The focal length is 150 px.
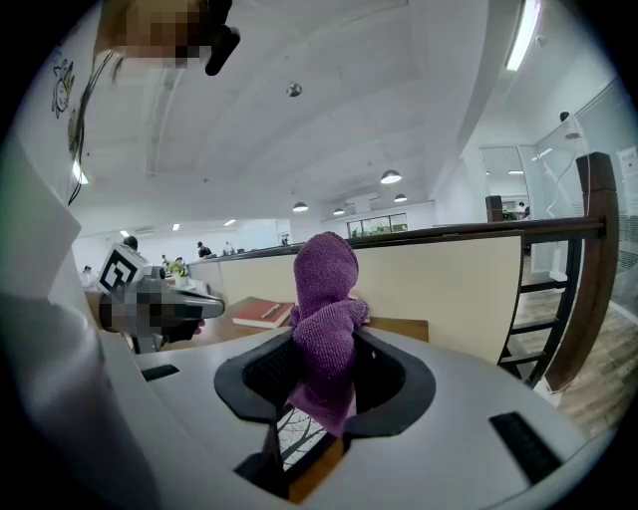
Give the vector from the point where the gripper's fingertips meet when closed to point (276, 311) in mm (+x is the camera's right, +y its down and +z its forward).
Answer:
(-203, 198, 490)

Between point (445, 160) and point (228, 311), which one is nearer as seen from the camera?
point (228, 311)

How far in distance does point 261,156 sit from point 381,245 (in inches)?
169.75

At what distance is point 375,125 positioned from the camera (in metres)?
2.67

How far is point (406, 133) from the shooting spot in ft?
9.26

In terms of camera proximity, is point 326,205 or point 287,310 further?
point 326,205

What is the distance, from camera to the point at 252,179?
4.34 metres

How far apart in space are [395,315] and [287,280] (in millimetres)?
487

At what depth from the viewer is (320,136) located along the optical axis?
9.961 feet

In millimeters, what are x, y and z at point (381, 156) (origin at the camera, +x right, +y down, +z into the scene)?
(1596, -2773, 3785)

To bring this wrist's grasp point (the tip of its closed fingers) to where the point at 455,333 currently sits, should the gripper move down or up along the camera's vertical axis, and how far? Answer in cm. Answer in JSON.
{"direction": "down", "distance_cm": 20.4}

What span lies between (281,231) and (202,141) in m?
4.31

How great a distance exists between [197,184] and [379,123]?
505.1 cm

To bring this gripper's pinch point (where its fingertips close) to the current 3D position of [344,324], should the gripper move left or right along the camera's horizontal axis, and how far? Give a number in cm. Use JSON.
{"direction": "right", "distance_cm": 1.8}

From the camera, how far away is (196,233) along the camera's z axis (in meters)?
4.49

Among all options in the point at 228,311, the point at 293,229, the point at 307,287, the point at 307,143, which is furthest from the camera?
the point at 293,229

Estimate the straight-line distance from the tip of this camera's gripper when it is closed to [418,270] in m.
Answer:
0.41

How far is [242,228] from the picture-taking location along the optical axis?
5.71 m

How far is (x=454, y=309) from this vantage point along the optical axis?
0.35 meters

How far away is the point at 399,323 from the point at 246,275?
2.949ft

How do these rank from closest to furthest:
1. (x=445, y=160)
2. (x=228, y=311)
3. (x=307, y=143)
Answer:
(x=228, y=311), (x=445, y=160), (x=307, y=143)

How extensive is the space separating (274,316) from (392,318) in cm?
44.0

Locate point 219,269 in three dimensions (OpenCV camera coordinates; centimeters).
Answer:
(-95.3, 15.3, 117.9)

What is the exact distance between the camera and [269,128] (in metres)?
2.57

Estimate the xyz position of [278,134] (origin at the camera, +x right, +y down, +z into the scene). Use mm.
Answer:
(-1075, -2661, 2806)

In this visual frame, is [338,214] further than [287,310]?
Yes

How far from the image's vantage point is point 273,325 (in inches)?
20.12
